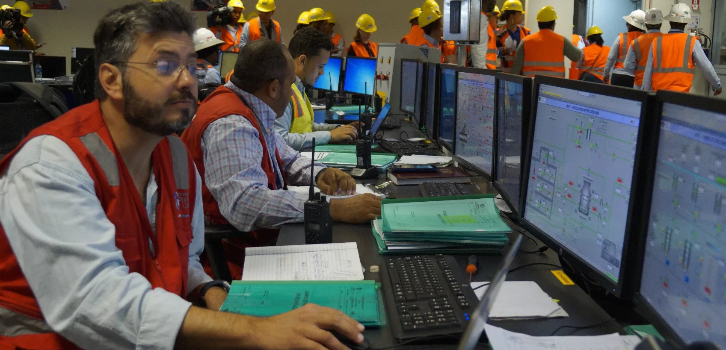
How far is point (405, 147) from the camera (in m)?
3.082
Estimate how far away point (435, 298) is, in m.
1.142
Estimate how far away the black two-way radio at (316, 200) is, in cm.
151.3
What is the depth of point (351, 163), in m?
2.645
